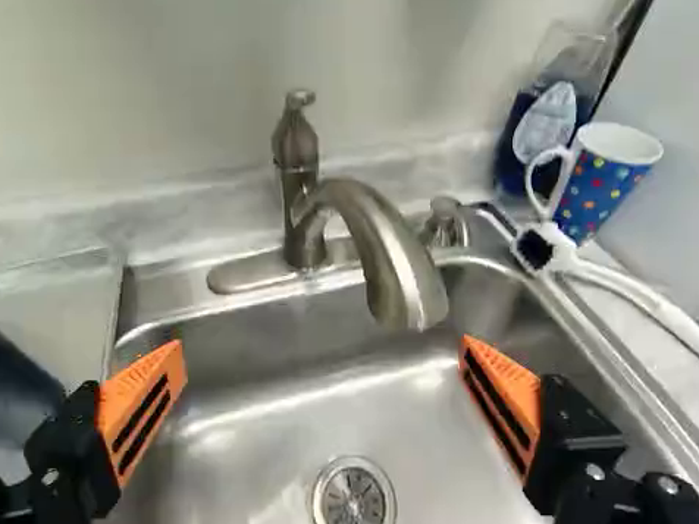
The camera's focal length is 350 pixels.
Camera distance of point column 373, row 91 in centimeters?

45.0

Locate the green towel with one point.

not visible

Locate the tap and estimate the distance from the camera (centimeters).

column 386, row 253, 22.4 centimeters

